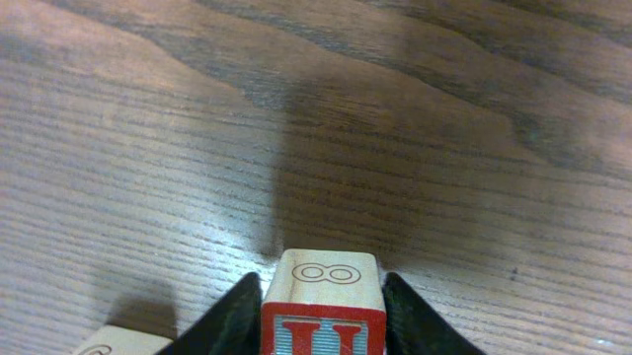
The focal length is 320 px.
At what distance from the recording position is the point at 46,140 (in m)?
0.105

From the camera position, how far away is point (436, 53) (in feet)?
0.292

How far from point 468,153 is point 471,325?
0.058 meters

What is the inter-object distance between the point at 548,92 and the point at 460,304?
0.229 feet

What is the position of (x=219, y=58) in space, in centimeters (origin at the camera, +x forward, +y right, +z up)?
(9.5, -2.9, 3.5)

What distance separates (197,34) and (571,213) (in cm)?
12.4

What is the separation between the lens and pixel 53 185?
0.354 ft

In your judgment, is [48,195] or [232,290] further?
[48,195]

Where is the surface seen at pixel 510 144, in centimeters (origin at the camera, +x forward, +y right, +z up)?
(9.3, 5.6, 1.0)

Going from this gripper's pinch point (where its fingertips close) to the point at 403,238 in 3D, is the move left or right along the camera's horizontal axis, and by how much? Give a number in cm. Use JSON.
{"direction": "right", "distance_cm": 2.8}

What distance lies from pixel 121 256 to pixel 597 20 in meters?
0.161

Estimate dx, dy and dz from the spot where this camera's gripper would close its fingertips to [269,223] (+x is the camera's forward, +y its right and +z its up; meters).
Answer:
(0.009, -0.015, 0.019)

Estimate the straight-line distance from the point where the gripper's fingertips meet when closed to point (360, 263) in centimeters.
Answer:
1.6

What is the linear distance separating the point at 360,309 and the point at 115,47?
0.103 meters

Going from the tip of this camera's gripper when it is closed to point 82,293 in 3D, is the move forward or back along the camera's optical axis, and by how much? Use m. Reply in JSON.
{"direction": "forward", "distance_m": 0.021}

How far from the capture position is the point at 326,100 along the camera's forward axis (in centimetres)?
9.5

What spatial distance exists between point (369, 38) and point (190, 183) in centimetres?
7.1

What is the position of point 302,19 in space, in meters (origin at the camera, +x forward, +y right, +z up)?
(0.090, -0.004, 0.045)

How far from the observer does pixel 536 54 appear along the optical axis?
8.7cm

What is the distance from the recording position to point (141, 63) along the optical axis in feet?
0.318

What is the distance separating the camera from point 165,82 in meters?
0.097

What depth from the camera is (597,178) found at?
93 millimetres

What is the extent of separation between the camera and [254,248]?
0.350ft
